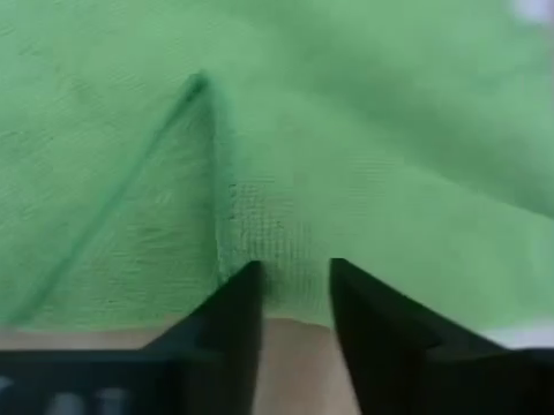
Less than 0.08 m between the lens and the spot at pixel x=473, y=309?
A: No
B: Yes
A
what's the real distance the spot at pixel x=509, y=134 to the spot at pixel x=330, y=42
A: 0.04 m
B: 0.10 m
C: 0.06 m
B
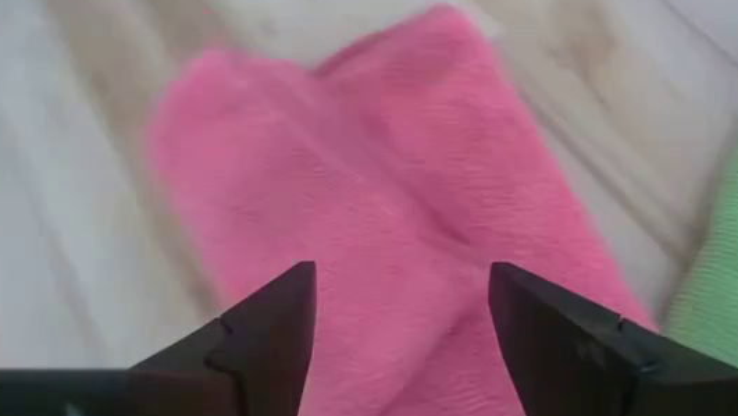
Less than 0.28 m between the lens and the spot at pixel x=514, y=412?
A: No
B: Yes
B
what's the real distance the spot at pixel x=621, y=288 to the spot at pixel x=514, y=412
A: 0.02 m
B: 0.03 m
C: 0.05 m
D: 0.01 m
C
